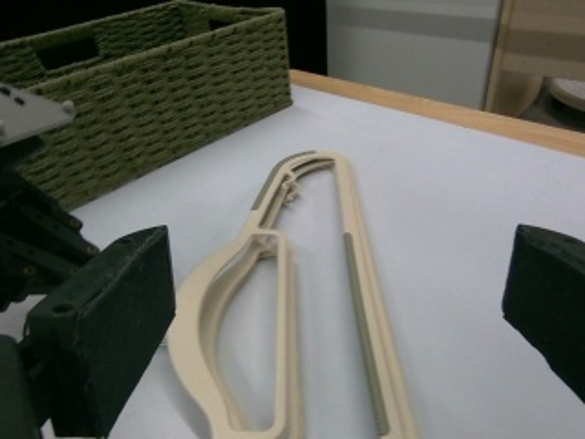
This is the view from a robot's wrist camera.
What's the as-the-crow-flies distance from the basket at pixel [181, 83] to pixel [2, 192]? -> Approximately 256 mm.
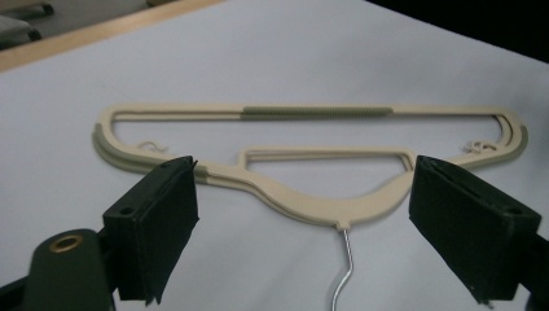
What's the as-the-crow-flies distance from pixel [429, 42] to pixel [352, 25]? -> Approximately 113 mm.
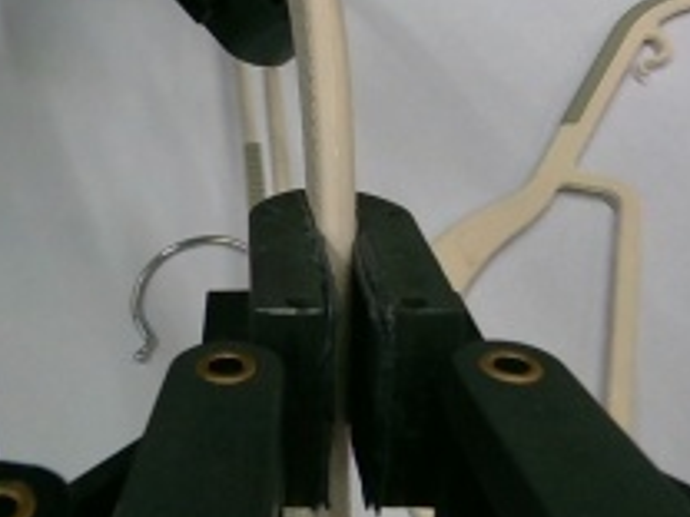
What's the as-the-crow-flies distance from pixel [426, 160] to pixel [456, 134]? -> Approximately 18 mm.
